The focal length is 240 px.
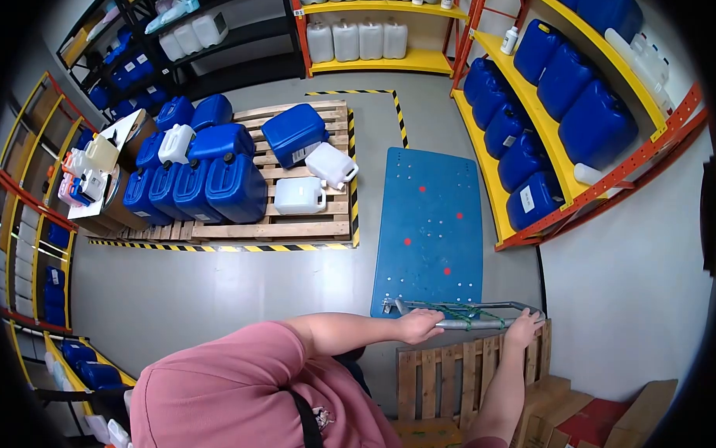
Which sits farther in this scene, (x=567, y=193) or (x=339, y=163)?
(x=339, y=163)

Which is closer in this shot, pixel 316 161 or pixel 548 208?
pixel 548 208

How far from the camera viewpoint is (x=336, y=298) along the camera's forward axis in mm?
1453

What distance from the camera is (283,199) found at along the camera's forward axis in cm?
133.0

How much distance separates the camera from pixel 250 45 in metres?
1.664

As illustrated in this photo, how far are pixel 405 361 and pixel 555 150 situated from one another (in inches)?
53.06

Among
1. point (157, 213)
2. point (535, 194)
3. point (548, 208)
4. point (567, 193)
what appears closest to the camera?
point (567, 193)

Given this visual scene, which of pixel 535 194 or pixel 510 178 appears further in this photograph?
pixel 510 178

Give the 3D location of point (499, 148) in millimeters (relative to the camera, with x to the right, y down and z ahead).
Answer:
(1074, -557, 1512)

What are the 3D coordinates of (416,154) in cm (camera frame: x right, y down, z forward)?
(39.2, -46.2, 153.0)

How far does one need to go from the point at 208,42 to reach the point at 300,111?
5.127 ft

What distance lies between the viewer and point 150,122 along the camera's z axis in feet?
4.494

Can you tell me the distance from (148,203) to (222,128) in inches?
30.34

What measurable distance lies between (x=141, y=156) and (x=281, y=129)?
1.241 metres

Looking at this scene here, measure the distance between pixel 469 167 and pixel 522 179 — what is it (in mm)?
406

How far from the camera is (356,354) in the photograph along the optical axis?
1278 millimetres

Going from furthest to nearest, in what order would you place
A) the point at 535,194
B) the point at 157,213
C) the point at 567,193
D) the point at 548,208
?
the point at 157,213
the point at 535,194
the point at 548,208
the point at 567,193

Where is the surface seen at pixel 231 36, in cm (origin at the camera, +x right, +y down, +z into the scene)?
(-130.1, -191.8, 162.3)

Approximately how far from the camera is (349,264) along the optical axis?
1.480m

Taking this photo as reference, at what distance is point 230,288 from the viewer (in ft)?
5.014

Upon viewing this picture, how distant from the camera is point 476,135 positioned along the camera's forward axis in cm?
165.0

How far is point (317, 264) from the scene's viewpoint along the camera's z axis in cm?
151.1

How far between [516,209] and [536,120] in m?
0.648
